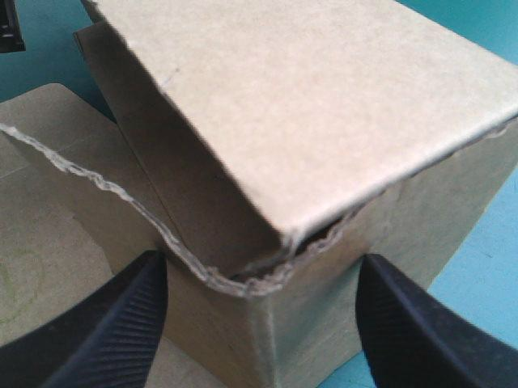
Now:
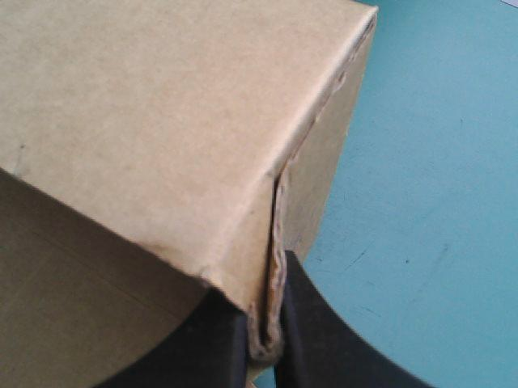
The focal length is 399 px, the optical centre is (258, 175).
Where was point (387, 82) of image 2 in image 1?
out of view
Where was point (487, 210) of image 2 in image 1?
out of view
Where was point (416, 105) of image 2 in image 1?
out of view
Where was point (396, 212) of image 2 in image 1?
out of view
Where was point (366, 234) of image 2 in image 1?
out of view
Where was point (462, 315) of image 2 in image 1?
out of view
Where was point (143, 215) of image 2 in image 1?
moved
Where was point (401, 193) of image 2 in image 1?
out of view
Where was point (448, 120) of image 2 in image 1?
out of view
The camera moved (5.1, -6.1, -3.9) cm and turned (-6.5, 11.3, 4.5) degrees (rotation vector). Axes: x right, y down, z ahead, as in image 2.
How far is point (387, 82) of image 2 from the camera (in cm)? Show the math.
Match in image 1: out of view, so can't triangulate
Depth by eye ≈ 44.2 cm
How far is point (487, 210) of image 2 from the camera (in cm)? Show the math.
Match in image 1: out of view, so can't triangulate
Depth by eye ≈ 37.6 cm
